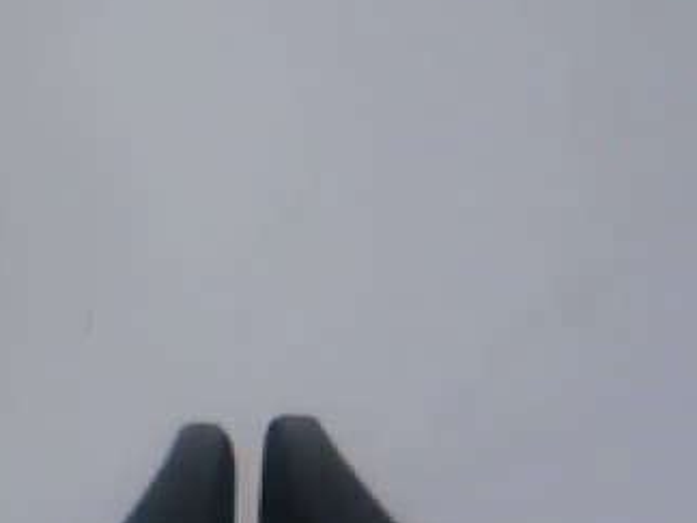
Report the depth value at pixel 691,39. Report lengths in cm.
31.7 centimetres

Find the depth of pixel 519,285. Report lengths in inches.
12.0 inches

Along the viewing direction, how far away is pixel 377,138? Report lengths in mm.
318 millimetres

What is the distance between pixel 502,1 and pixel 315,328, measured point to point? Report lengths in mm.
113 millimetres

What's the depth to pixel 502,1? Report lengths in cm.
32.4 centimetres

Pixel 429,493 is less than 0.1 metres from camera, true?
No

